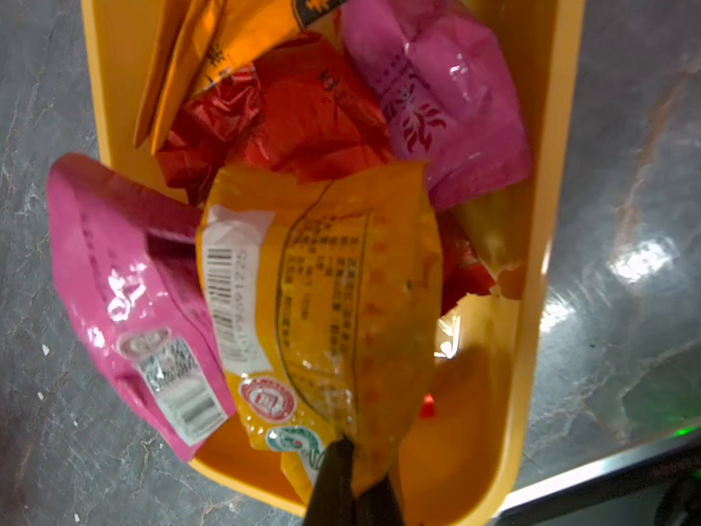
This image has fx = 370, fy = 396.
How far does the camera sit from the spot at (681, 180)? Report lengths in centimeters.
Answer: around 13.9 centimeters
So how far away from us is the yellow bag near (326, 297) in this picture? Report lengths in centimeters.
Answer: around 7.1 centimeters
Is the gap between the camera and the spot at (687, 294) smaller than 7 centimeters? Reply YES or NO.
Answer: NO
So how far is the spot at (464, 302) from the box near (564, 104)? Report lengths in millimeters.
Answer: around 97 millimeters
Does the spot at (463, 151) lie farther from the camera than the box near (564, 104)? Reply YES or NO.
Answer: YES
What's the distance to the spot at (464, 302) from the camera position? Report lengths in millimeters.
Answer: around 172 millimeters
